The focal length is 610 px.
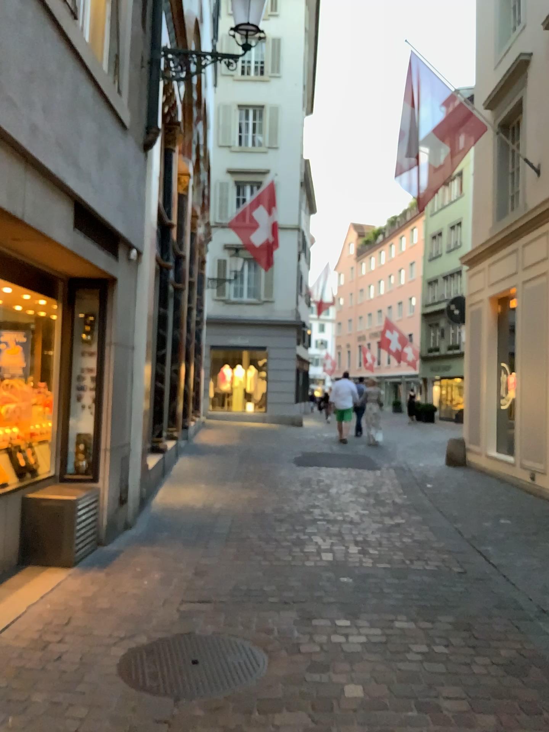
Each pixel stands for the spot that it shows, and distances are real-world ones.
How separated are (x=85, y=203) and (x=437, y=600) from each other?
136 inches

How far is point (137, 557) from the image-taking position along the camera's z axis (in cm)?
457

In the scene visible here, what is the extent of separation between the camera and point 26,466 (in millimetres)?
4562

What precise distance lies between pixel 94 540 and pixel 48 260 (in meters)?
2.24

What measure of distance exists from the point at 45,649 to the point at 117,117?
3.83m

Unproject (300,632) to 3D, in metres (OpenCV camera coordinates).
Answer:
(0.14, 1.48, 3.31)

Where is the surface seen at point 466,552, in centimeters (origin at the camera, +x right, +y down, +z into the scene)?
(154, 155, 490)

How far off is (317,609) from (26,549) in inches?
85.4

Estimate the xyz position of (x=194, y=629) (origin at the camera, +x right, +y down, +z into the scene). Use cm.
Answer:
(-43, 148, 335)

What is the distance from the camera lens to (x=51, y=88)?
3.51 m

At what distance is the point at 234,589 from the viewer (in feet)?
13.0

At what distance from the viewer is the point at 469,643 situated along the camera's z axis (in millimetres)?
3209

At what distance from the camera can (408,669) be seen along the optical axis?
9.53 ft

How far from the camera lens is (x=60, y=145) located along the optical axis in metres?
3.66

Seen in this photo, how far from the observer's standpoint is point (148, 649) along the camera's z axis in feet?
10.2

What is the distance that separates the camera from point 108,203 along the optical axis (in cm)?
466
